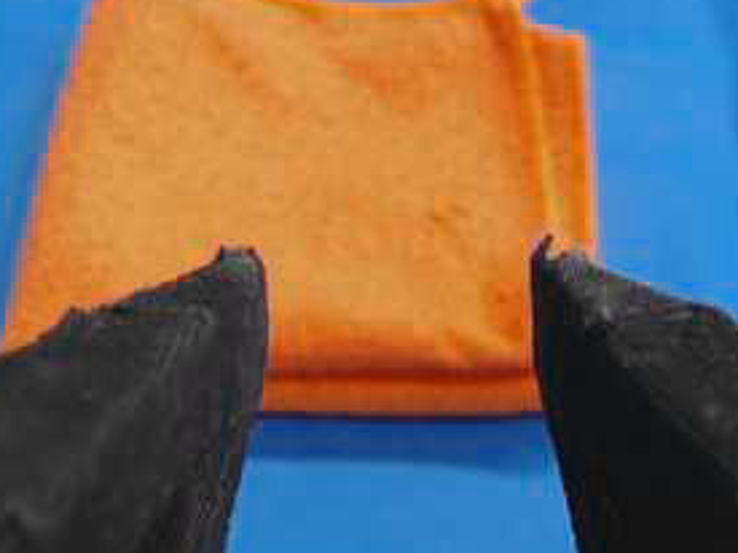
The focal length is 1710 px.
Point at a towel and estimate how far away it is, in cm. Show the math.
Pixel: (387, 146)
Edge pixels: (42, 173), (593, 212)
Size in the image = sqrt((593 - 42)**2 + (212 - 173)**2) = 552 px
True size ~ 14.6 cm
Distance = focal length * true size / size in the image = 1710 * 14.6 / 552 = 45.2 cm
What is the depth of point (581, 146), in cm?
47.0
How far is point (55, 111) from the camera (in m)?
0.497
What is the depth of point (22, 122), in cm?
49.4
